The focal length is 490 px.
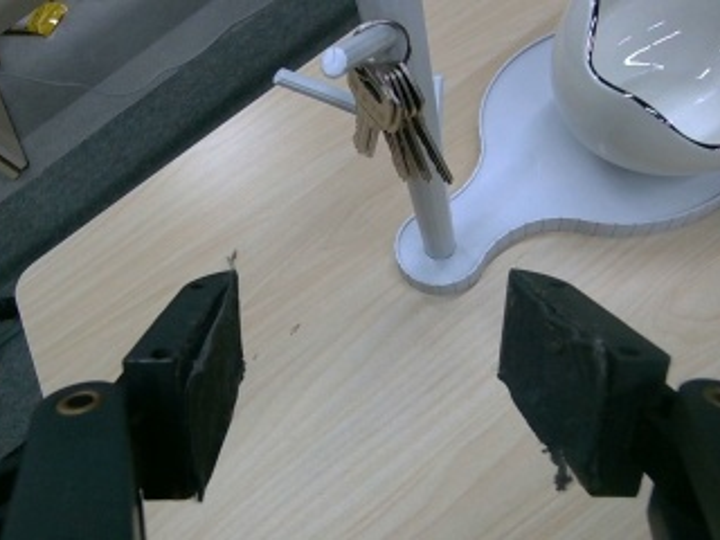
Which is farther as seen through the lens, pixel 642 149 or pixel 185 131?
pixel 185 131

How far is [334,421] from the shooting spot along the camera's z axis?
0.994ft

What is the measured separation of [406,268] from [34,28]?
2.269 meters

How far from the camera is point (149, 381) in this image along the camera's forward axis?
0.068 meters

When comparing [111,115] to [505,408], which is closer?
[505,408]

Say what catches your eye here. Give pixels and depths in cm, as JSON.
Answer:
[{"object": "keys", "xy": [397, 120], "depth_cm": 16.9}, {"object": "stand", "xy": [444, 212], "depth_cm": 27.6}, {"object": "white bowl", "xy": [680, 86], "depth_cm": 31.9}]

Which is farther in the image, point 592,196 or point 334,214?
point 334,214

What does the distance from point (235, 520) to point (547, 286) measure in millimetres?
270

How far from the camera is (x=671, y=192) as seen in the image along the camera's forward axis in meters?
0.303

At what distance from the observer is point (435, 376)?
30.2 cm

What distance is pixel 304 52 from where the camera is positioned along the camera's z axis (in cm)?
143.9

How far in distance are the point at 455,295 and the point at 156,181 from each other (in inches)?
11.15

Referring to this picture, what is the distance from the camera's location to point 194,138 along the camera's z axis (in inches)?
55.05

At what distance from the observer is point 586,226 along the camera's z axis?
312mm

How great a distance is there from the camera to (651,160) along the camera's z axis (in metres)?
0.269

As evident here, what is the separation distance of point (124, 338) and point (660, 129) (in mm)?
369

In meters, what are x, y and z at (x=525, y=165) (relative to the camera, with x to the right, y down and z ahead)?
(0.110, -0.070, 0.333)

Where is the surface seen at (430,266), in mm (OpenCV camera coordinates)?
(45, -2, 319)
